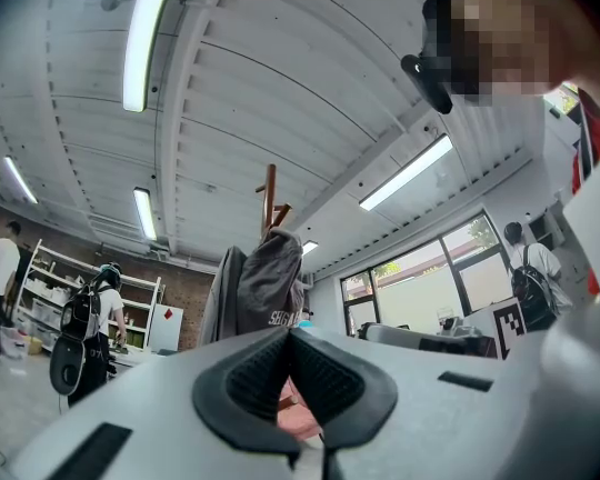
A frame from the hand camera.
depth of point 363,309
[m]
3.836 metres.
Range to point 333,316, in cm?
413.8 centimetres.
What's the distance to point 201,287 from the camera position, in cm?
337.6 centimetres.
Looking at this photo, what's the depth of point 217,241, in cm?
324.6 centimetres.
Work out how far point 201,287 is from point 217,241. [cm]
117.5 centimetres.
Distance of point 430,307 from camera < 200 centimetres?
No.
